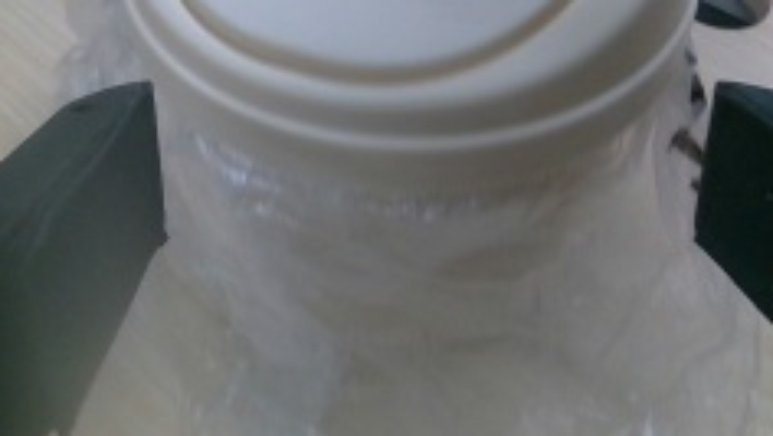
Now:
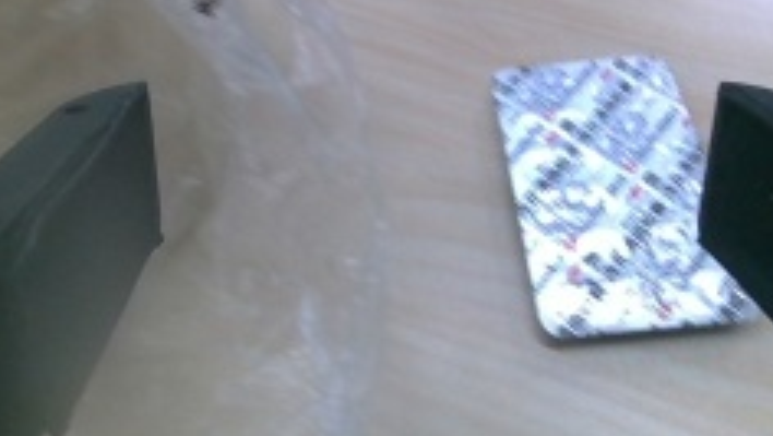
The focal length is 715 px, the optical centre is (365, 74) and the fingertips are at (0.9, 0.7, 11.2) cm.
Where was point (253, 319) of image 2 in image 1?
[601, 422]
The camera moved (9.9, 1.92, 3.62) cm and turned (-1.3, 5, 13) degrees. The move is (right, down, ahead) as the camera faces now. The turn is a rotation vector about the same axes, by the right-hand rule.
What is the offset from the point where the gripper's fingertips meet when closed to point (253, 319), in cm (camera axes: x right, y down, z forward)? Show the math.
In image 1: (601, 422)
Lens distortion: small
Corrected for the turn = (601, 422) rotated by (1.3, -5, -13) degrees = (599, 340)
Parallax in x = 599 − 253 = 346 px
Pixels from centre = 599 − 365 = 234 px
Depth = (focal length × move right − pixels from centre × move ahead) / parallax = (715 × 9.9 − 234 × 3.62) / 346 = (7078.5 − 847.08) / 346 = 6231.42 / 346 = 18.0 cm
Right of the camera = (x − centre x) × depth / focal length = (253 − 365) × 18.0 / 715 = -2.8 cm
Down from the camera = (y − centre y) × depth / focal length = (319 − 74) × 18.0 / 715 = 6.2 cm
From the fingertips = (right, down, depth) − fingertips = (-2.8, 6.2, 18.0) − (0.9, 0.7, 11.2) = (-3.7, 5.5, 6.8) cm
Between the fingers? no
